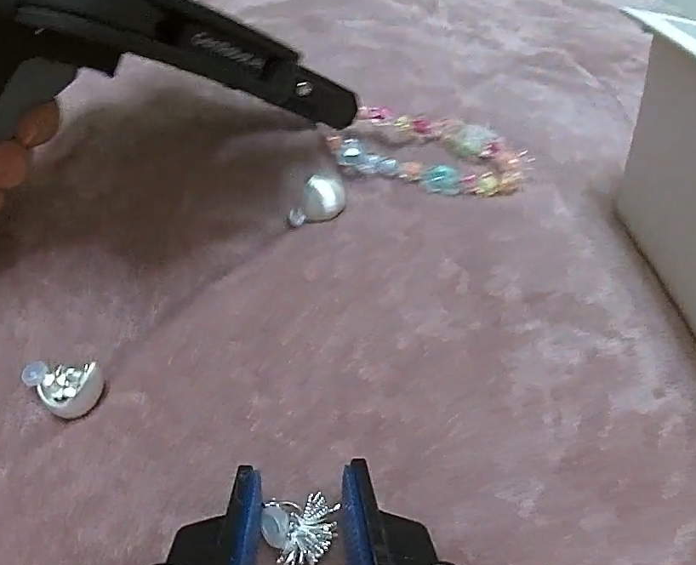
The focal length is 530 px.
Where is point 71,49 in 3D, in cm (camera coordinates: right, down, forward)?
(-7.4, -6.7, 12.0)

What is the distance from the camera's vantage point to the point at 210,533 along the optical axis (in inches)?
3.32

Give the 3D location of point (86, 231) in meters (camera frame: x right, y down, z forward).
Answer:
(-0.101, -0.022, 0.185)

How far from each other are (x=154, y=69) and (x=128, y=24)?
168 mm

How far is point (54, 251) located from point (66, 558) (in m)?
0.115

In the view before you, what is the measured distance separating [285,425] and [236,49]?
10.7 centimetres

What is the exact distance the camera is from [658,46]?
0.515ft

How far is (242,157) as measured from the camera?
0.219 m

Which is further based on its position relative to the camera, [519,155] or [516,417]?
[519,155]

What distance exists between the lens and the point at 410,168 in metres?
0.226

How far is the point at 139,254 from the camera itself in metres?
0.184

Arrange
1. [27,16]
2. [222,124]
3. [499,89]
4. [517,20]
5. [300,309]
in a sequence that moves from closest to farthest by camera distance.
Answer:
1. [27,16]
2. [300,309]
3. [222,124]
4. [499,89]
5. [517,20]

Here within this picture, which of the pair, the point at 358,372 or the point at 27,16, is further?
the point at 358,372

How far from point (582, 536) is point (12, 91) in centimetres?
21.2

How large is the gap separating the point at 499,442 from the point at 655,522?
0.183 ft

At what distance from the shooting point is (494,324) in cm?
16.9

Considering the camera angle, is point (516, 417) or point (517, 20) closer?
point (516, 417)

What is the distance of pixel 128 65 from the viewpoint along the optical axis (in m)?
0.266

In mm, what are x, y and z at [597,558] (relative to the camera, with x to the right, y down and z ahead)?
(70, 72, 116)

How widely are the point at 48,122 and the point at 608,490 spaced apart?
0.208 metres

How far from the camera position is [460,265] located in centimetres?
18.6

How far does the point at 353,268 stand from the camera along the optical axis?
0.608ft

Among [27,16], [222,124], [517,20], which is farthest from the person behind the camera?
[517,20]
